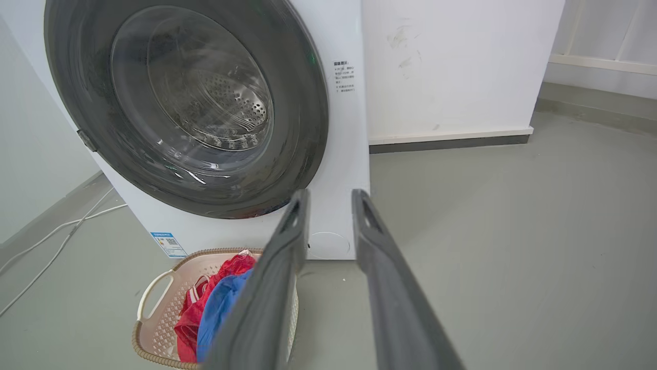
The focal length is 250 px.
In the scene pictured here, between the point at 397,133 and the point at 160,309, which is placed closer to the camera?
the point at 160,309

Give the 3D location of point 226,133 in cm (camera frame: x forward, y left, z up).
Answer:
(53.0, 20.9, 10.1)

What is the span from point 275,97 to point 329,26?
5.18 inches

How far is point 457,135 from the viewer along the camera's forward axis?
3.425 ft

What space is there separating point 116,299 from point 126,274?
89mm

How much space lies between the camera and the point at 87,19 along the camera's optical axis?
0.369m

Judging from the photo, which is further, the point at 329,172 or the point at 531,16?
the point at 531,16

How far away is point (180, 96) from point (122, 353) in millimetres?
622

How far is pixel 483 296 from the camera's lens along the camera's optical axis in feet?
1.912

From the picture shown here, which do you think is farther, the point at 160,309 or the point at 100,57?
the point at 160,309

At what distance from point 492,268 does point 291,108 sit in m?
0.628

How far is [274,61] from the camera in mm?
370

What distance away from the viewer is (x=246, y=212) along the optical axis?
1.769 ft

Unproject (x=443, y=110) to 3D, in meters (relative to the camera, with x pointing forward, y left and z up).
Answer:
(1.004, -0.467, 0.285)

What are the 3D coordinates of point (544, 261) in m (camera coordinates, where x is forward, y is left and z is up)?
(0.626, -0.557, -0.202)

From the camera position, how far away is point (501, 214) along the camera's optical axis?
0.771m

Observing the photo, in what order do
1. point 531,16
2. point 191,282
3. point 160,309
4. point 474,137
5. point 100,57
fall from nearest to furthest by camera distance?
point 100,57
point 160,309
point 191,282
point 531,16
point 474,137

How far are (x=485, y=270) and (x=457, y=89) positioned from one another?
66.4 centimetres

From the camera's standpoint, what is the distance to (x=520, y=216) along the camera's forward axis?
29.56 inches

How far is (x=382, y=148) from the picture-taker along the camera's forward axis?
113.0 cm

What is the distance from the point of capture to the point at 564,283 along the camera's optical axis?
57.2 centimetres

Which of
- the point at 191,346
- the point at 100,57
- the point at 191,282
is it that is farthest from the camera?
the point at 191,282

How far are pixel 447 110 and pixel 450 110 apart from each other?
0.012m
